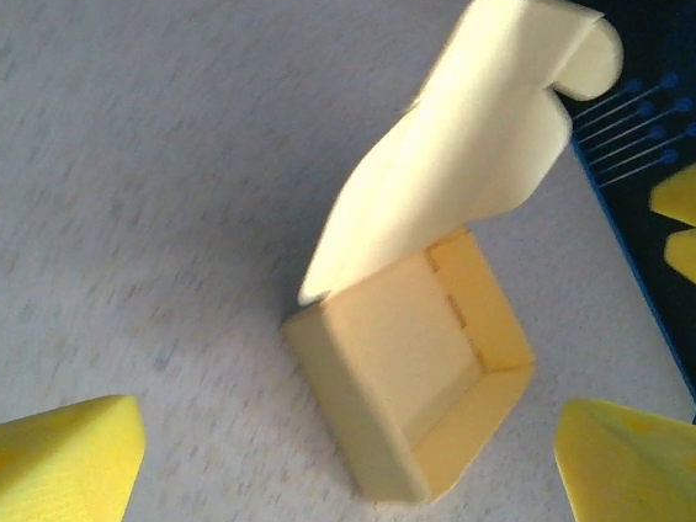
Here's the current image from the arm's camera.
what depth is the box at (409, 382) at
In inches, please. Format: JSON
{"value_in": 11.7}

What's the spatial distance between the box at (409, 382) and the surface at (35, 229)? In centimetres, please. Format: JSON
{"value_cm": 21.5}

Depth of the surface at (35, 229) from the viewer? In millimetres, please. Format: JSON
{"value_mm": 189}

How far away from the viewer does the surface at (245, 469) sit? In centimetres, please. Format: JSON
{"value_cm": 21.3}

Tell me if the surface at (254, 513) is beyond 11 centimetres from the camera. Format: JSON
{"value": true}

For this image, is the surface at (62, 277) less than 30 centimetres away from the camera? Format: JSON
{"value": true}

